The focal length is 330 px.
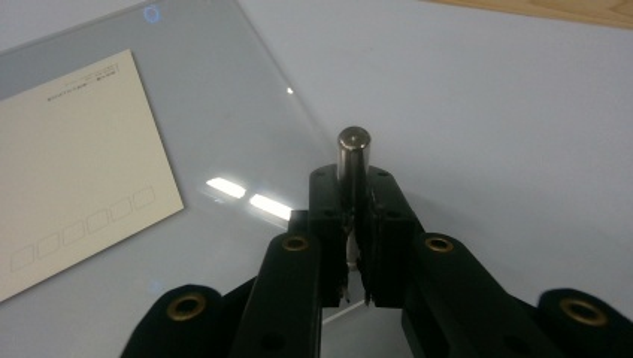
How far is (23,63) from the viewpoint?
221mm

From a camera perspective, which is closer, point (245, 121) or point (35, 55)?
point (245, 121)

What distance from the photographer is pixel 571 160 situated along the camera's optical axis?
0.425 feet

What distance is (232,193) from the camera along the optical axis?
0.14m

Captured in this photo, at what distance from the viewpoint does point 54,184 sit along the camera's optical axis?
15.9 centimetres

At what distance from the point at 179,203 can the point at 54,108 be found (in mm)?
118

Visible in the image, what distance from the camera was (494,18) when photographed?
7.17 inches

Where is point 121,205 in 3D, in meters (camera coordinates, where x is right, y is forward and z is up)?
(-0.088, 0.147, -0.011)

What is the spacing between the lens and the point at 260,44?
198 mm

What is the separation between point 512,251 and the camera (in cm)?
11.4

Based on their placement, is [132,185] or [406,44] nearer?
[132,185]

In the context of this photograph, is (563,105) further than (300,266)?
Yes

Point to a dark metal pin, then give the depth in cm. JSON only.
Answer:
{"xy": [354, 158], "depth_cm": 8.3}

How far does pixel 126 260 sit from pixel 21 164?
0.09 meters

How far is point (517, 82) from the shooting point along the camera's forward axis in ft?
0.51

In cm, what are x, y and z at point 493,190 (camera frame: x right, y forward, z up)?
(7.0, 12.7, -0.4)

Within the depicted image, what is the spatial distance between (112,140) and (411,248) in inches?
6.47
